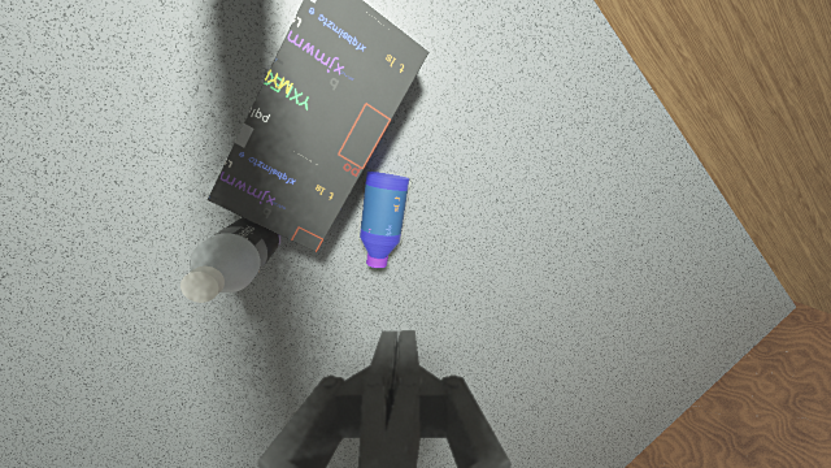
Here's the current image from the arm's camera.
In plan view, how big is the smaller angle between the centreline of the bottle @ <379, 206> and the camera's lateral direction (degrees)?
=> Around 81°
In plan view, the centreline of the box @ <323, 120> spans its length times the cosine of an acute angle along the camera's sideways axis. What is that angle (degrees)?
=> Around 58°
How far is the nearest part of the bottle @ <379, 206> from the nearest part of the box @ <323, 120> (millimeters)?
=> Around 8 millimeters
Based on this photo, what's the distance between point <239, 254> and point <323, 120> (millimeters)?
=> Around 163 millimeters
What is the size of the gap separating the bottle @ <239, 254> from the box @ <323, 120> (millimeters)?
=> Around 12 millimeters
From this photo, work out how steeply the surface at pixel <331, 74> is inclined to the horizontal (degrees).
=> Around 0°
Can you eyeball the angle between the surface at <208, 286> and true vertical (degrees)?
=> Around 90°
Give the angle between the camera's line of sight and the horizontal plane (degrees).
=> Around 71°
